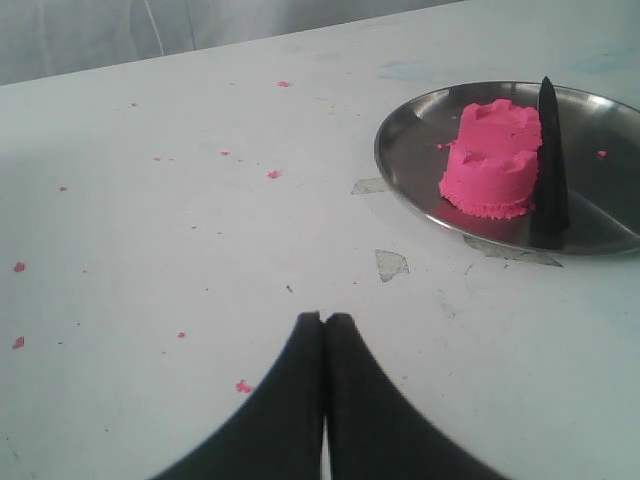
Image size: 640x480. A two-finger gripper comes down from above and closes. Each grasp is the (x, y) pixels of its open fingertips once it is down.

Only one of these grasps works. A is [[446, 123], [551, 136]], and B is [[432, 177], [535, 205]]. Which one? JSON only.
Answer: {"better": "B", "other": "off_balance"}

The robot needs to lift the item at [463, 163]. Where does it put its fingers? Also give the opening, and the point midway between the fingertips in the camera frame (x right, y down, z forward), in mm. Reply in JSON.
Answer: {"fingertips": [[432, 169], [550, 187]], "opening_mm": 90, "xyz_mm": [136, -32, 394]}

